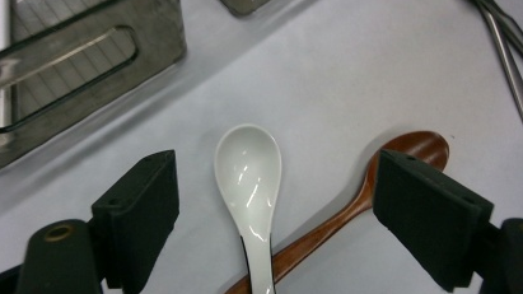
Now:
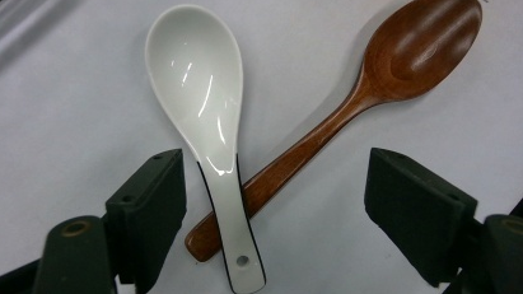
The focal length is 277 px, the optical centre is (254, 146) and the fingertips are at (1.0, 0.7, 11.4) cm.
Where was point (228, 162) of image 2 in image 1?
[264, 235]
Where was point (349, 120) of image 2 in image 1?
[354, 215]
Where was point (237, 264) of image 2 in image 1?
out of view
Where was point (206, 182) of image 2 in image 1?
[245, 248]
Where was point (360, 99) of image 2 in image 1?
[362, 202]
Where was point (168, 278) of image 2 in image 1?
out of view
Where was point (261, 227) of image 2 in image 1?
[282, 292]
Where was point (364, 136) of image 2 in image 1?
[364, 228]
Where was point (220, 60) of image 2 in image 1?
[266, 165]
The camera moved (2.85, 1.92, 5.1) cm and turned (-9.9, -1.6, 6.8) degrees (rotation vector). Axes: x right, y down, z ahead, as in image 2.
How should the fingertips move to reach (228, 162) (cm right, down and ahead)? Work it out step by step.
Same point in image 1: (264, 235)
Lens distortion: small
With the camera's turn undone = (264, 235) rotated by (9.9, 1.6, -6.8) degrees = (279, 183)
Shift in x = 279 − 228 = 51 px
Pixels from centre = 279 − 254 = 25 px
Depth = (focal length × move right − pixels from centre × move ahead) / shift = (277 × 2.85 − 25 × 5.1) / 51 = (789.45 − 127.5) / 51 = 661.95 / 51 = 13.0 cm
Right of the camera = (x − centre x) × depth / focal length = (228 − 254) × 13.0 / 277 = -1.2 cm
Down from the camera = (y − centre y) × depth / focal length = (162 − 146) × 13.0 / 277 = 0.8 cm
From the fingertips = (right, down, depth) − fingertips = (-1.2, 0.8, 13.0) − (1.0, 0.7, 11.4) = (-2.2, 0.1, 1.6) cm
Between the fingers? no
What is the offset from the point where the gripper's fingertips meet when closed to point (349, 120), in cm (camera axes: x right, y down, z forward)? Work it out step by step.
Same point in image 1: (354, 215)
Lens distortion: small
With the camera's turn undone = (354, 215) rotated by (9.9, 1.6, -6.8) degrees = (365, 154)
Shift in y = 154 − 120 = 34 px
Pixels from centre = 154 − 146 = 8 px
Depth = (focal length × move down − pixels from centre × move ahead) / shift = (277 × 1.92 − 8 × 5.1) / 34 = (531.84 − 40.8) / 34 = 491.04 / 34 = 14.4 cm
Right of the camera = (x − centre x) × depth / focal length = (349 − 254) × 14.4 / 277 = 4.9 cm
Down from the camera = (y − centre y) × depth / focal length = (120 − 146) × 14.4 / 277 = -1.4 cm
From the fingertips = (right, down, depth) − fingertips = (4.9, -1.4, 14.4) − (1.0, 0.7, 11.4) = (3.9, -2.1, 3.0) cm
Between the fingers? no
